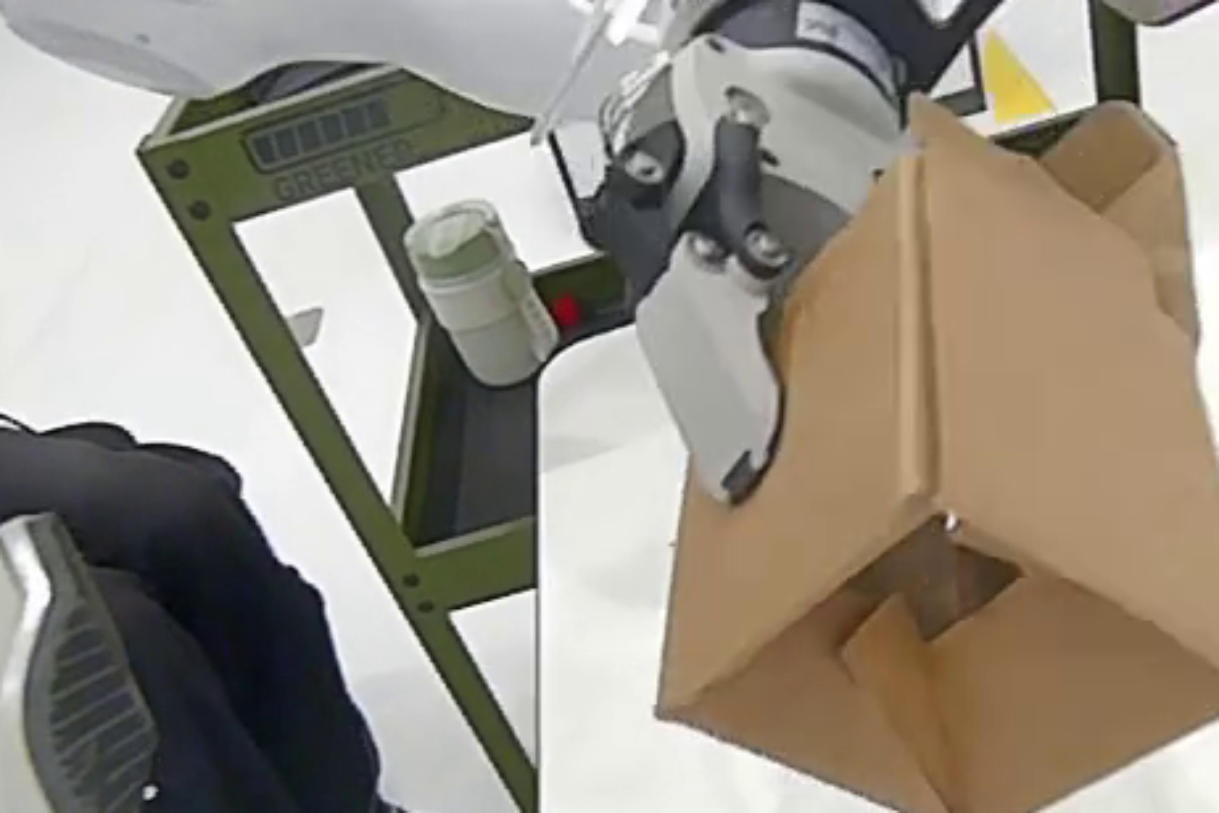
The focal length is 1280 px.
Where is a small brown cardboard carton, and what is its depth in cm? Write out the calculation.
Pixel: (940, 671)
Edge pixels: (683, 519), (1210, 425)
Size in pixels = sqrt((1210 - 683)^2 + (519 - 425)^2) = 535 px
Real size: about 10.2 cm
Depth = focal length * real size / size in pixels = 1280 * 10.2 / 535 = 24.4 cm
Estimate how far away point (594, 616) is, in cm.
58.9
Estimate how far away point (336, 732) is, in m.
0.966
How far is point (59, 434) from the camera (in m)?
0.977
